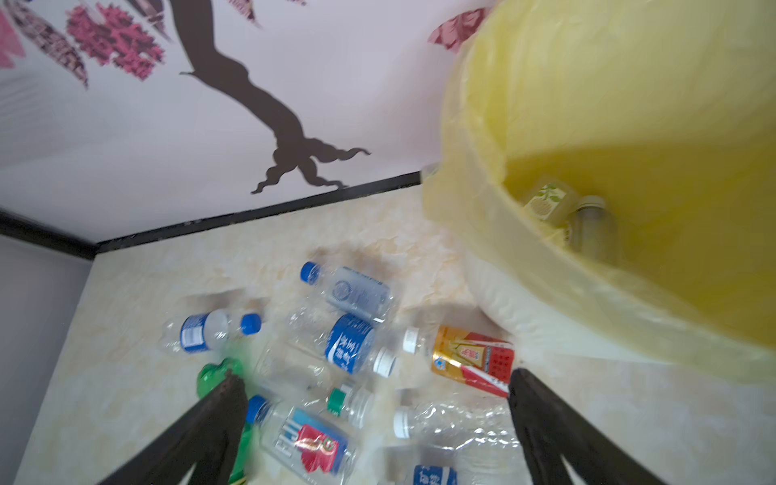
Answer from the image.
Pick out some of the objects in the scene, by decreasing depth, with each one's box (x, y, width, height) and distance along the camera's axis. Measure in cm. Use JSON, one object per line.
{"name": "clear plastic bottle", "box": [160, 309, 101, 45], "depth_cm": 42.2}
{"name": "clear plastic bottle", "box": [255, 342, 119, 87], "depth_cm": 40.8}
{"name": "clear plastic bottle", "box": [300, 261, 94, 63], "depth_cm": 38.5}
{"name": "clear plastic bottle", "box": [568, 196, 50, 70], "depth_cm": 36.8}
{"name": "clear plastic bottle", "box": [290, 307, 105, 70], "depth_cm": 35.2}
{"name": "clear plastic bottle", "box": [393, 393, 126, 56], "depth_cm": 34.5}
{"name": "clear plastic bottle", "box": [246, 395, 110, 90], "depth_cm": 32.6}
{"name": "clear plastic bottle", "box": [403, 324, 112, 73], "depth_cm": 31.7}

